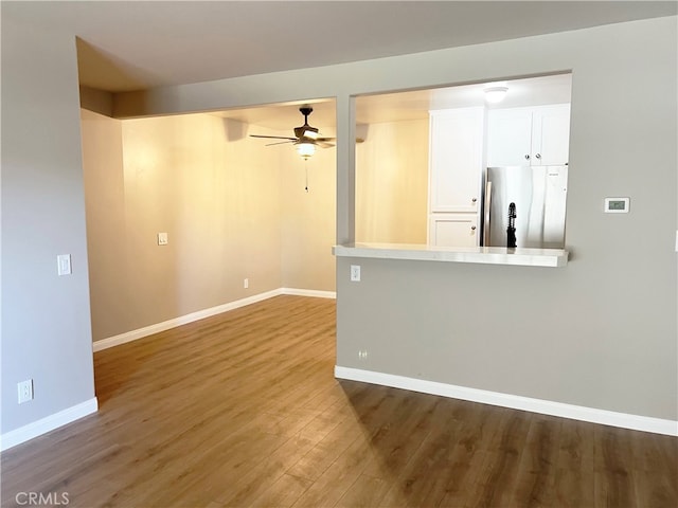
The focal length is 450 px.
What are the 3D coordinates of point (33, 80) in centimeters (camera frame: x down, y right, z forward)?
(-99, -174, 259)

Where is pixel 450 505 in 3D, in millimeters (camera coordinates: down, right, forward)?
(1134, 504, 2047)

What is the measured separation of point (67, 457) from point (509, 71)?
11.3 feet

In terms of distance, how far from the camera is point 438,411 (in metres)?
3.01

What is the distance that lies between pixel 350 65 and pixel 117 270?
9.79ft

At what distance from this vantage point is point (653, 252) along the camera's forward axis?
8.59 feet

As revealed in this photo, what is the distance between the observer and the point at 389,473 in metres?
2.29

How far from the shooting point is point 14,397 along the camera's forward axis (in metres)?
2.55

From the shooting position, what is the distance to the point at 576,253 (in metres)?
2.79

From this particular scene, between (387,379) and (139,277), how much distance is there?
2853 mm

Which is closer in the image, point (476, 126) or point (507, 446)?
point (507, 446)

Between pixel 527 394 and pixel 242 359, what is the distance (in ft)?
7.72

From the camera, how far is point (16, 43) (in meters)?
2.50

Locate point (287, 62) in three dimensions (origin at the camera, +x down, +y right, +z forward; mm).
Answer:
(-1378, -370, 3273)

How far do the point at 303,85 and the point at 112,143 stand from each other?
2.10 meters

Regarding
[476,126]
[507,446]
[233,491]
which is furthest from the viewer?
[476,126]

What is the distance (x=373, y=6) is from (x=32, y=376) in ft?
9.22

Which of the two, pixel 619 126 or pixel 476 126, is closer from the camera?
pixel 619 126

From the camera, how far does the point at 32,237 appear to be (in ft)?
8.55

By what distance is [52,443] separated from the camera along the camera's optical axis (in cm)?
260

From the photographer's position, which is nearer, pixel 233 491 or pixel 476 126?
pixel 233 491

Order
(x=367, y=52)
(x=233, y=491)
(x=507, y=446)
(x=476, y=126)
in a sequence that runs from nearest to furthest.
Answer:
(x=233, y=491) → (x=507, y=446) → (x=367, y=52) → (x=476, y=126)

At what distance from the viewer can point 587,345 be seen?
281 centimetres
